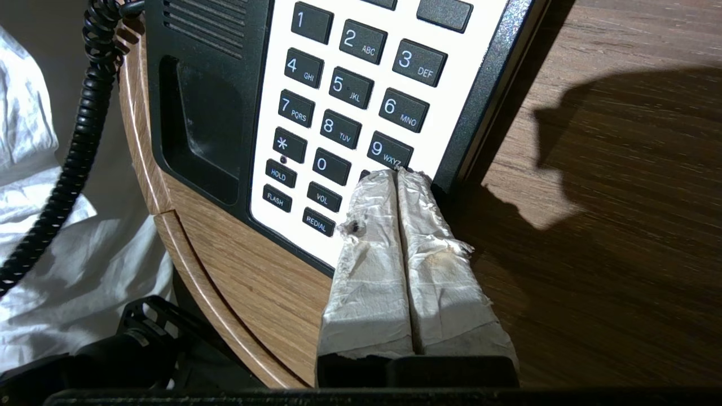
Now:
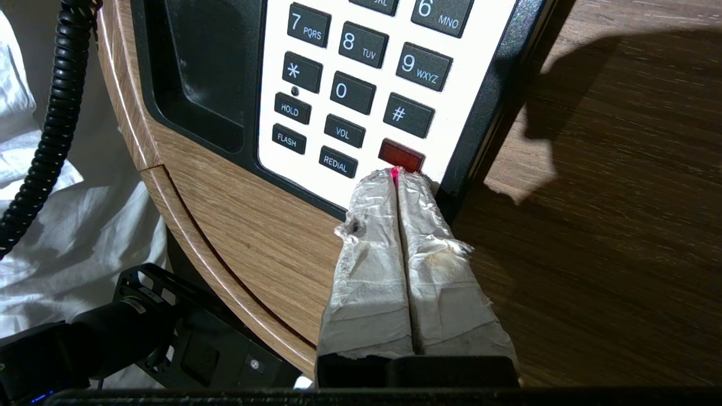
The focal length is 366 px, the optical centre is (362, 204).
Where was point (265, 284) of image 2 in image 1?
[266, 326]
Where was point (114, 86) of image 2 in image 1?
[133, 138]
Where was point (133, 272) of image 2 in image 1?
[139, 304]
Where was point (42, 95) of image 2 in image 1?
[65, 137]
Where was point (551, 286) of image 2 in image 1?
[530, 337]
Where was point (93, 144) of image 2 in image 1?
[108, 179]
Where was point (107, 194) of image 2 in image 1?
[117, 227]
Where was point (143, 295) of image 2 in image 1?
[147, 327]
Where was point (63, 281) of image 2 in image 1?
[70, 312]
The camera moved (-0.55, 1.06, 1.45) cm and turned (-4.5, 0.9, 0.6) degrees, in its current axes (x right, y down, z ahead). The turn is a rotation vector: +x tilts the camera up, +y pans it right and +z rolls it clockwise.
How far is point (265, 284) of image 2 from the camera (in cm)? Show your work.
Same point in image 1: (266, 326)
Lens distortion: small
Corrected for the turn = (266, 326) rotated by (4.5, -0.9, -0.6) degrees = (263, 296)
Parallax in y = 296 - 284 = 12 px
Pixels from centre = 296 - 204 = 92 px
Depth = (focal length × move down - pixels from centre × move ahead) / parallax = (366 × 1.06 - 92 × 1.45) / 12 = (387.96 - 133.4) / 12 = 254.56 / 12 = 21.2 cm
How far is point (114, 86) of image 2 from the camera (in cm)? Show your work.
Same point in image 1: (133, 138)
Lens distortion: small
Corrected for the turn = (133, 138) rotated by (4.5, -0.9, -0.6) degrees = (120, 110)
Parallax in y = 110 - 86 = 24 px
Pixels from centre = 110 - 204 = -94 px
Depth = (focal length × move down - pixels from centre × move ahead) / parallax = (366 × 1.06 - (-94) × 1.45) / 24 = (387.96 - (-136.3)) / 24 = 524.26 / 24 = 21.8 cm
